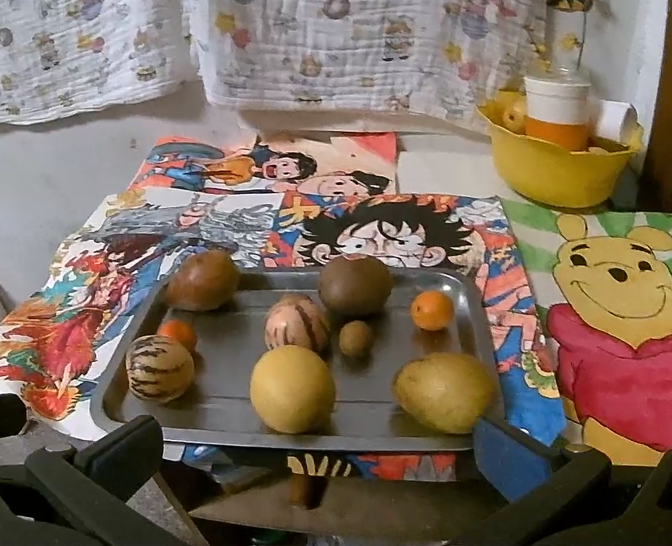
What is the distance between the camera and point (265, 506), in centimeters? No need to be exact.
It's about 58 cm away.

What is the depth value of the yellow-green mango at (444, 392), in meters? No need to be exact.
The depth is 0.29 m.

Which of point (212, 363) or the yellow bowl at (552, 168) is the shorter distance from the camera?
That would be point (212, 363).

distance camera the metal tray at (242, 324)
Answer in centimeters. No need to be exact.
It's roughly 42 cm from the lens.

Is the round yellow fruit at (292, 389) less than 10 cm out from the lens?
no

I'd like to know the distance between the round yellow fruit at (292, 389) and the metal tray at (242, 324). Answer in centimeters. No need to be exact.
Roughly 14 cm.

